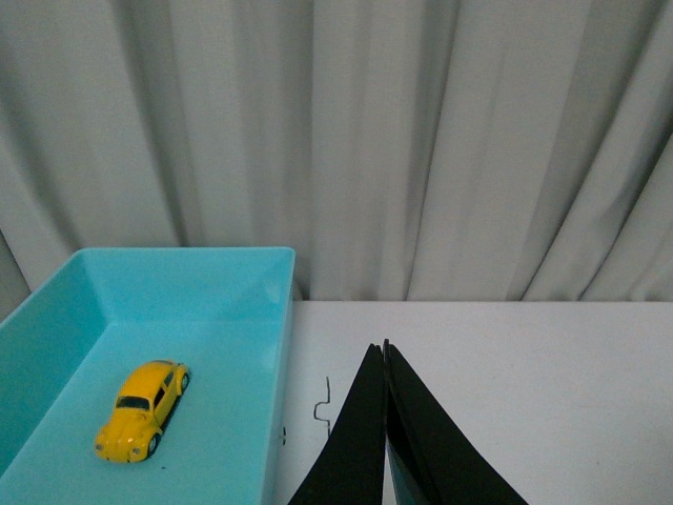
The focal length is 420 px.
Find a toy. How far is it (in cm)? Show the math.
Position in the image: (150, 391)
Endpoints: (116, 461), (167, 360)
Apparent span = √((167 - 116)² + (461 - 360)²) = 113 px
Actual span ≈ 9.3 cm
Depth = focal length · actual span / apparent span = 420 · 9.3 / 113 = 34.6 cm
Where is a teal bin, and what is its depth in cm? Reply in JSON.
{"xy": [225, 336], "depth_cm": 48.2}
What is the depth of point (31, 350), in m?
0.379
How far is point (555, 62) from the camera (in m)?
0.381
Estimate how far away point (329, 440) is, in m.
0.069
